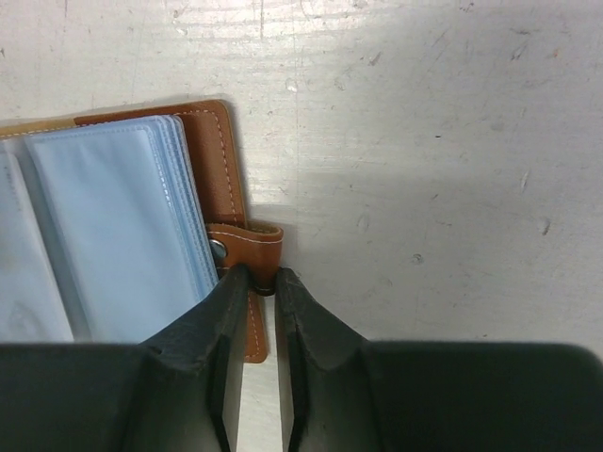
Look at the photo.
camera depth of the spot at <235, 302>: 10.6 cm
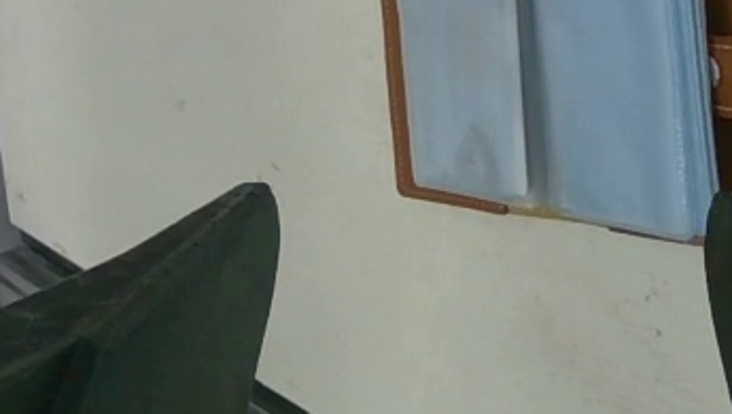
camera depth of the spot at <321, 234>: 42.6 cm
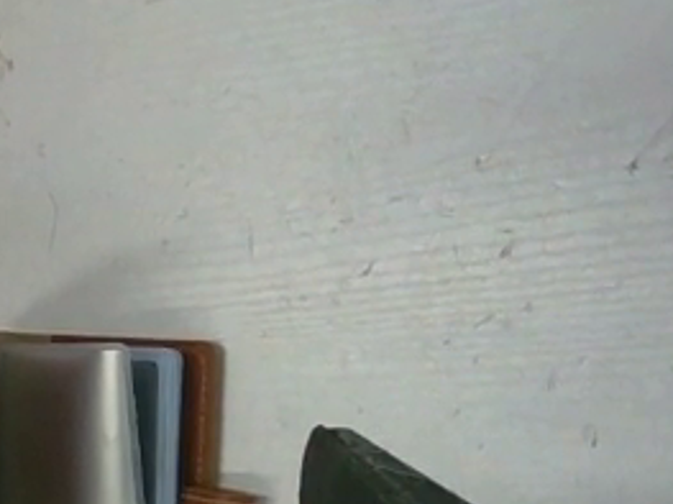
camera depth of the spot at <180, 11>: 34.5 cm
